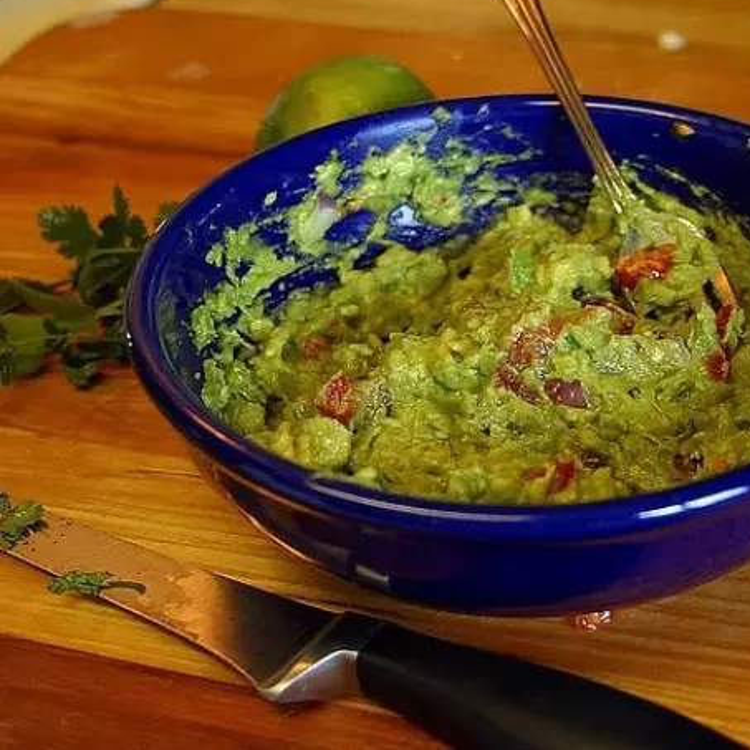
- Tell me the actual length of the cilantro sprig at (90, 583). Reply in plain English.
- At its longest, the cilantro sprig at (90, 583) measures roughly 25 mm.
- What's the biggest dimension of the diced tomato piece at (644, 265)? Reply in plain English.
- The span of the diced tomato piece at (644, 265) along its longest direction is 18 mm.
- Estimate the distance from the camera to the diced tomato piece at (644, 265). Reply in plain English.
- From the viewpoint of this photo, the diced tomato piece at (644, 265) is 597 mm away.
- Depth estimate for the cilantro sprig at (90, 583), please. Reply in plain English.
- Relative to the camera, the cilantro sprig at (90, 583) sits at a depth of 543 mm.
